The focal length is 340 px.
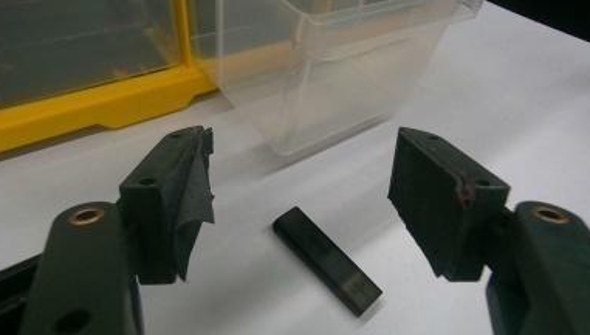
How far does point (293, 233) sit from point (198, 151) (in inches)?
3.20

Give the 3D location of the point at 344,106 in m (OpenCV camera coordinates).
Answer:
(0.028, -0.034, 0.191)

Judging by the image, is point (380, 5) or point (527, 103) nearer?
point (380, 5)

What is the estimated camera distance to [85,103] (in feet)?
0.625

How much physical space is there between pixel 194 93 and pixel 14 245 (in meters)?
0.134

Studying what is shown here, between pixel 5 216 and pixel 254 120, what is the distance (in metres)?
0.135

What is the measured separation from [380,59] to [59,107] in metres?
0.179

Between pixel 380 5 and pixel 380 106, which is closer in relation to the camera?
pixel 380 5

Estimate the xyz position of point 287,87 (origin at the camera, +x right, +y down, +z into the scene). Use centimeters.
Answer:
(-0.4, -3.6, 15.4)

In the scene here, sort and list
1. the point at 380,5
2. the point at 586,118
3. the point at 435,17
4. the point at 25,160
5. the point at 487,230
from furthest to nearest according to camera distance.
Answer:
the point at 586,118
the point at 25,160
the point at 435,17
the point at 380,5
the point at 487,230

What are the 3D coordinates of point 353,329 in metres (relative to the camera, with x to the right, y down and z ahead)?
(0.026, 0.072, 0.149)

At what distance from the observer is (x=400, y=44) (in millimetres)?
181

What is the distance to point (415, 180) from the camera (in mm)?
101

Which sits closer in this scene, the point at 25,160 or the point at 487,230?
the point at 487,230

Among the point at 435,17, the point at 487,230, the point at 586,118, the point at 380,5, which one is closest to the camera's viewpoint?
the point at 487,230

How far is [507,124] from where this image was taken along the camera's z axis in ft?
0.913

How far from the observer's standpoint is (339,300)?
157 mm

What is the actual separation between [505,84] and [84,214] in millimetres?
362

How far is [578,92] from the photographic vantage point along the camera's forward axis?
328mm

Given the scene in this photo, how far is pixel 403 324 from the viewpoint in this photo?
6.04 inches

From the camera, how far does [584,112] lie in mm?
305

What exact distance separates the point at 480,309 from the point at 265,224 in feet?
0.374

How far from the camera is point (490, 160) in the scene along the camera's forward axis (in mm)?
243
